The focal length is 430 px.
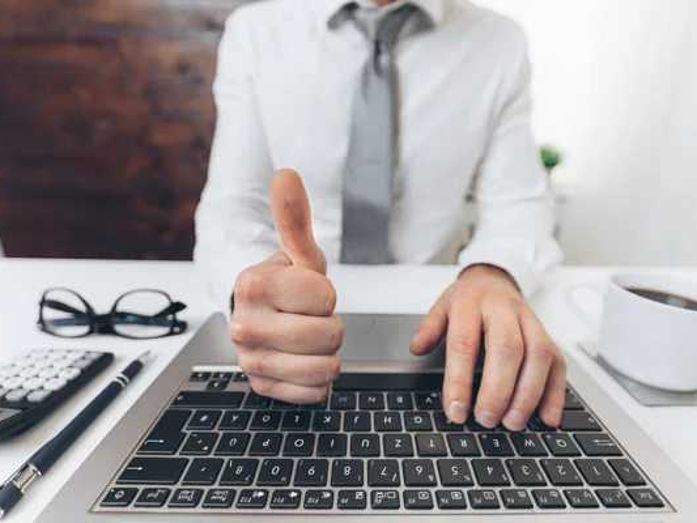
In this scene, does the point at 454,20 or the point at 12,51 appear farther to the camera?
the point at 12,51

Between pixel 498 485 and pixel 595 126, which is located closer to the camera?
pixel 498 485

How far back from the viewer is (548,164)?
1354 mm

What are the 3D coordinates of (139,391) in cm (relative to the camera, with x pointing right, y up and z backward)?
(-16, -10, -34)

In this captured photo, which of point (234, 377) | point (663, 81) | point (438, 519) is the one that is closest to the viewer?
point (438, 519)

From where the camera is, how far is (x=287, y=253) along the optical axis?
0.32 metres

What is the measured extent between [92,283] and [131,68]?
3.85 ft

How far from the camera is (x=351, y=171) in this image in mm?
661

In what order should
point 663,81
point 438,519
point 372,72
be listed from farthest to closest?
point 663,81
point 372,72
point 438,519

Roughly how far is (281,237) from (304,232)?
0.06 ft

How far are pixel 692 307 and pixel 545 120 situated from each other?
4.42 feet

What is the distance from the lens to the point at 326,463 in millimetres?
251

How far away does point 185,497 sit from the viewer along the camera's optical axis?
0.23 meters

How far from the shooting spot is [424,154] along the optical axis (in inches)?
29.2

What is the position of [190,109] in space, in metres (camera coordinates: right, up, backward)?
(-0.54, 0.52, -1.48)

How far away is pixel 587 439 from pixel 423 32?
676mm

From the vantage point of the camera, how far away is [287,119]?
74 cm

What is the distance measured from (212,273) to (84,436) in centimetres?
24

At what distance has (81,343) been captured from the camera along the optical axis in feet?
1.36

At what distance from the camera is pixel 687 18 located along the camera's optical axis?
4.24 feet

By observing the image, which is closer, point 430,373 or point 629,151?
point 430,373

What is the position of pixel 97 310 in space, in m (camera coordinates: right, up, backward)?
(-0.28, -0.05, -0.48)

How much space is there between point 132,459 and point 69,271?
1.45 feet
